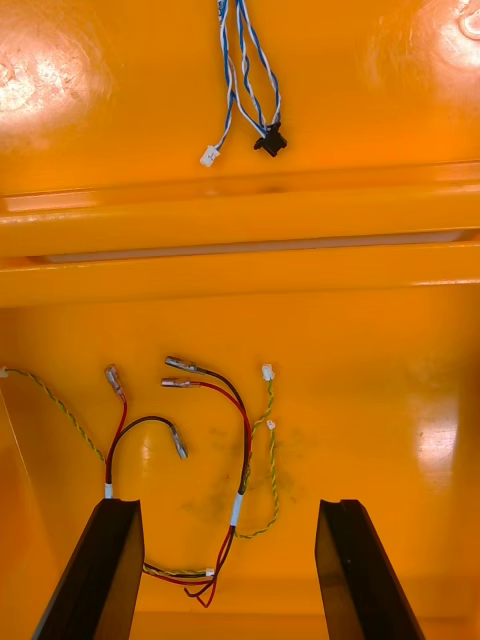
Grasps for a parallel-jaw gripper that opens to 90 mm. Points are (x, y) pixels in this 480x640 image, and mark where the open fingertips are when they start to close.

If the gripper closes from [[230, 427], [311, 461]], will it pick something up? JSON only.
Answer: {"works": false, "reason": "slips"}

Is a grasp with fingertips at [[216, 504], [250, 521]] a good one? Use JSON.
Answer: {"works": true}

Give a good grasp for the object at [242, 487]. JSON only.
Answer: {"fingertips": [[213, 514], [253, 521]]}

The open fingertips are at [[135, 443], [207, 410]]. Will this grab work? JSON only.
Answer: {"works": false, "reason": "slips"}

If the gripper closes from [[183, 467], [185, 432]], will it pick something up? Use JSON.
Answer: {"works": false, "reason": "slips"}

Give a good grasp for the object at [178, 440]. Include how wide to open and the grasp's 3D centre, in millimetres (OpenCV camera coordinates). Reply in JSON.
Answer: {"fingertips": [[158, 450], [201, 429]], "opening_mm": 31, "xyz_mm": [-31, 72, 235]}

